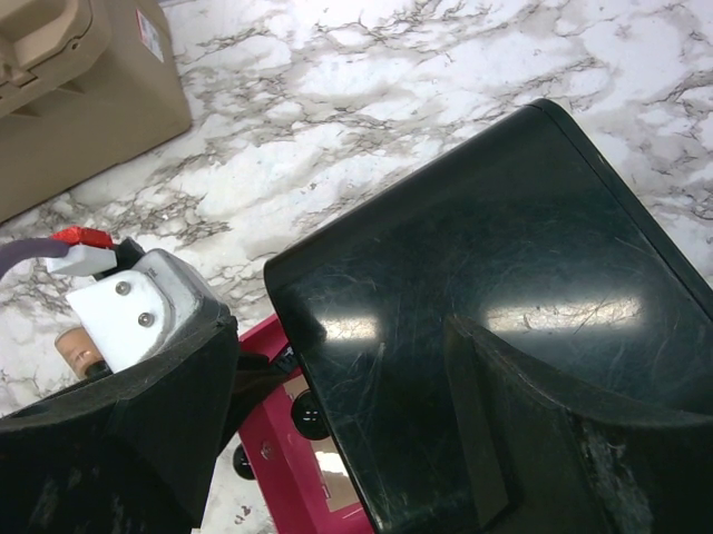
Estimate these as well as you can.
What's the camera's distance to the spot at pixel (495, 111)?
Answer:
17.0 inches
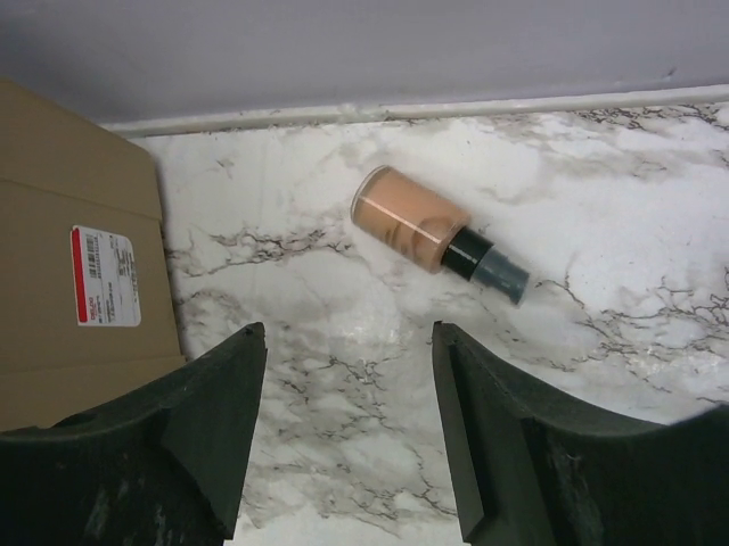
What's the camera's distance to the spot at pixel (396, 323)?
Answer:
9.8 inches
